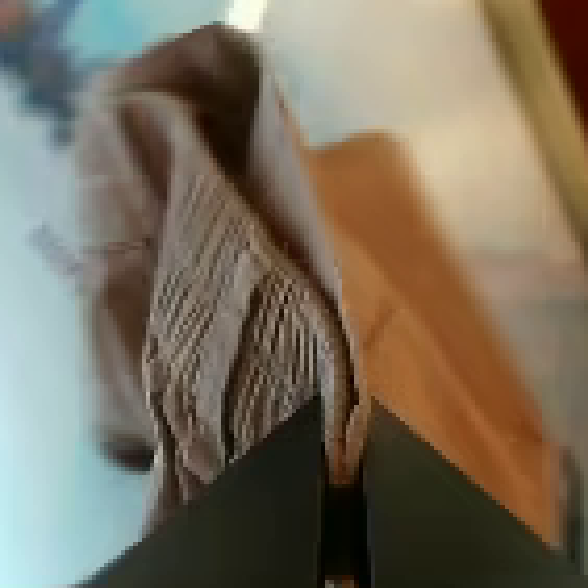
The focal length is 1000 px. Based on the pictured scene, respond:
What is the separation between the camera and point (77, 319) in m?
0.347

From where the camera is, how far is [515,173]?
849 mm

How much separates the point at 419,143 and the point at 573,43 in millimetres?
2054

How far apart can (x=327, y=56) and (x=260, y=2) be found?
7.0 cm

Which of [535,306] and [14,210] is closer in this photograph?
[14,210]

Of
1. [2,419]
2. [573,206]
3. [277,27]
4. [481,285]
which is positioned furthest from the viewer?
[573,206]

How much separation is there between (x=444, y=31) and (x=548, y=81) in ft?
0.858

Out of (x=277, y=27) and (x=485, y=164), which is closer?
(x=277, y=27)

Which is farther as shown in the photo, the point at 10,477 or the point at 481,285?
the point at 481,285

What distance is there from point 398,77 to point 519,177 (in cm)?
26.5

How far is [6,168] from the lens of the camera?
32.7 cm

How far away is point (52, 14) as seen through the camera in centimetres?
35.3

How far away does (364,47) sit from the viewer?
59.1 cm

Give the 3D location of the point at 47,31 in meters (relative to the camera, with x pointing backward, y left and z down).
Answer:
(-0.350, 0.086, -0.092)

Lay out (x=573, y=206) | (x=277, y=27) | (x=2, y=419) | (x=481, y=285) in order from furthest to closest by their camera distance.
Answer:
(x=573, y=206), (x=481, y=285), (x=277, y=27), (x=2, y=419)

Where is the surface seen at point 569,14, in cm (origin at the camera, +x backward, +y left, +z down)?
(-258.3, -72.3, -73.4)

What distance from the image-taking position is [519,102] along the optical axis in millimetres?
886

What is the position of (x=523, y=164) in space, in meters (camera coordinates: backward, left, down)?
(-0.876, -0.203, -0.114)

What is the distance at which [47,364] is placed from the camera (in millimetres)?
332

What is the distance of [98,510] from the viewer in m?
0.344

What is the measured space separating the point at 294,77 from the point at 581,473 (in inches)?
22.35

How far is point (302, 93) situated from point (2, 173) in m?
0.225

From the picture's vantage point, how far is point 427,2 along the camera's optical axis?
2.273ft
